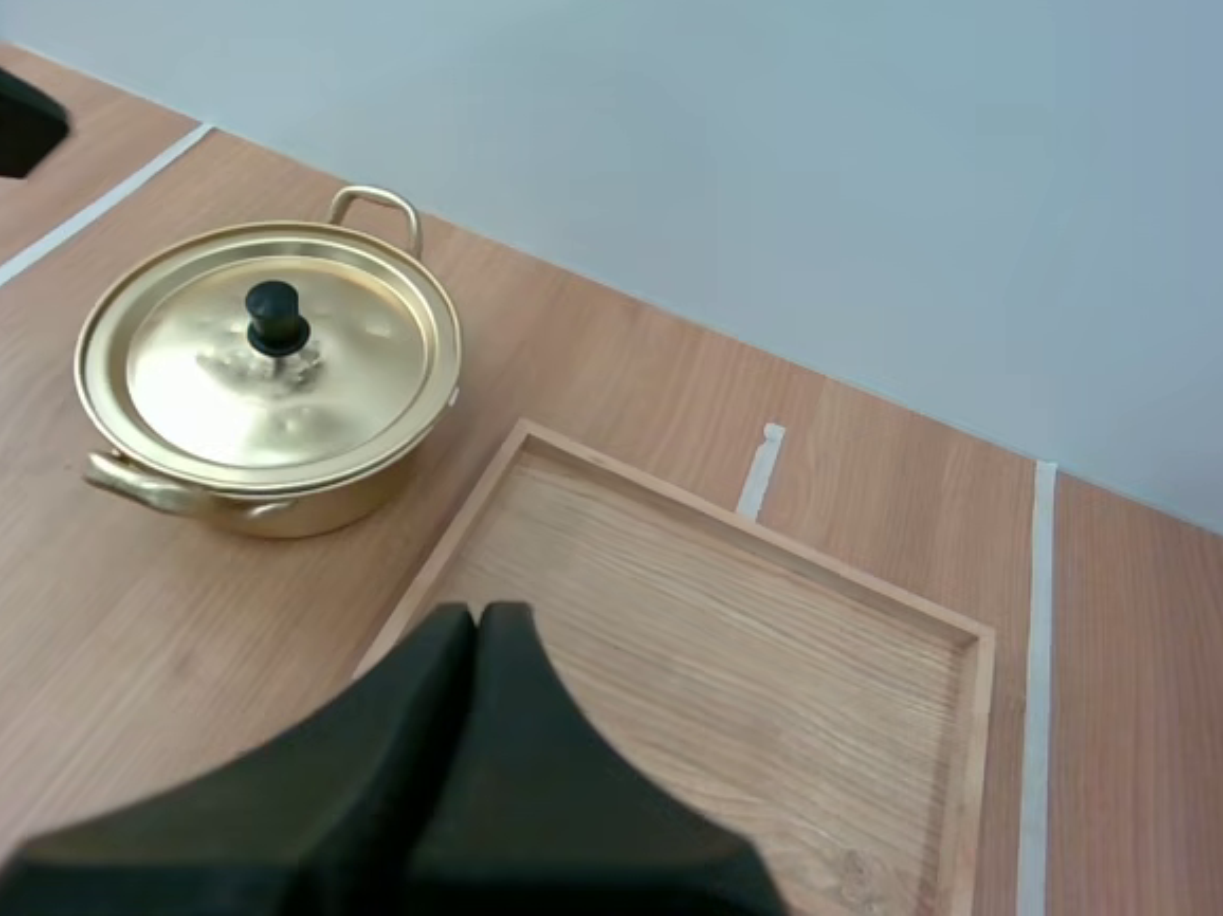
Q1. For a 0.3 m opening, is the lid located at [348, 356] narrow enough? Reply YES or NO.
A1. YES

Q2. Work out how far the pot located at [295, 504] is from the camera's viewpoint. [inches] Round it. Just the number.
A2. 14

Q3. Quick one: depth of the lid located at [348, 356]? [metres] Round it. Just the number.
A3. 0.38

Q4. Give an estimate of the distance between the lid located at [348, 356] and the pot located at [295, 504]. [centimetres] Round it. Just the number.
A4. 7

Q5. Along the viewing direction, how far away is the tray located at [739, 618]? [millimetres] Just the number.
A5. 396

